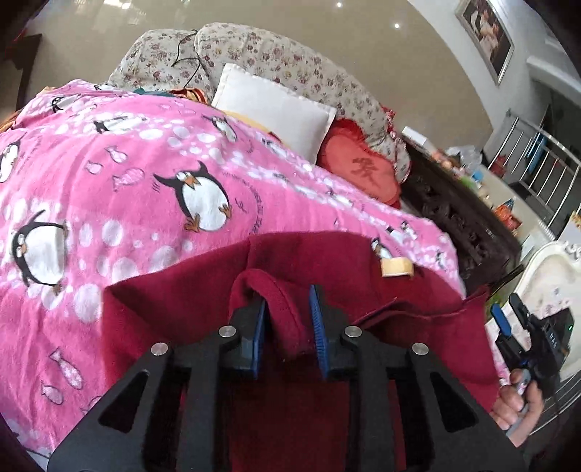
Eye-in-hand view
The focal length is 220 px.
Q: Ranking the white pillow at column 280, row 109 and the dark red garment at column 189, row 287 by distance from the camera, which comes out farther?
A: The white pillow
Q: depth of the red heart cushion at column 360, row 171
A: 29.2 inches
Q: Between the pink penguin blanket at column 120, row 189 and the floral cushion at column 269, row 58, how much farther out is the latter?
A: 19.1 inches
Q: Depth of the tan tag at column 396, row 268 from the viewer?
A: 8.0 inches
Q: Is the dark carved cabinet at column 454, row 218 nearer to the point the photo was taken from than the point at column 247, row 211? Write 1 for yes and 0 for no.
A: 0
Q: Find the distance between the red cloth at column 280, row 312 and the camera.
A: 3.7 inches
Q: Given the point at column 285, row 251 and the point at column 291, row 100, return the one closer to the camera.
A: The point at column 285, row 251
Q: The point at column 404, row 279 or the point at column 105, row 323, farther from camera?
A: The point at column 404, row 279
